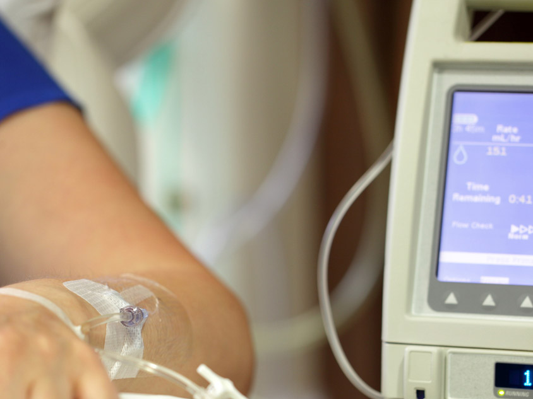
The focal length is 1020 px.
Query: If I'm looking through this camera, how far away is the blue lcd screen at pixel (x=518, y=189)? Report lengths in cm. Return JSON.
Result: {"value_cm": 55.8}
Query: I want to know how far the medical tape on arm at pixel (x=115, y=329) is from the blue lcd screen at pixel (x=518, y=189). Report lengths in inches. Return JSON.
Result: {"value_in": 9.0}
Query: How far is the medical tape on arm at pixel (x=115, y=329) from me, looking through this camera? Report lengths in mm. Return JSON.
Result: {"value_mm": 509}
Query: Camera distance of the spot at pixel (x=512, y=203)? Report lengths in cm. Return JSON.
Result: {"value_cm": 55.8}
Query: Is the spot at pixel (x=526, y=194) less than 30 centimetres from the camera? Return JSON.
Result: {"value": false}
